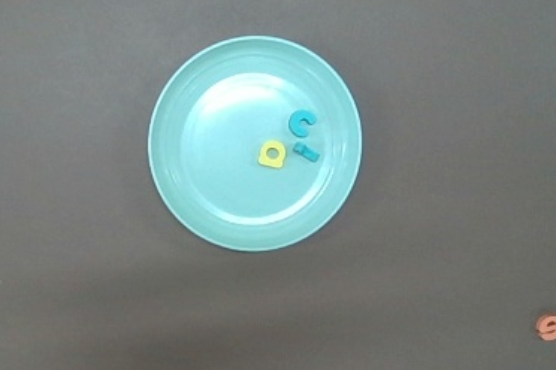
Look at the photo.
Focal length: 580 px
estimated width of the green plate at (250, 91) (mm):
197
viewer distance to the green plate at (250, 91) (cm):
54.4
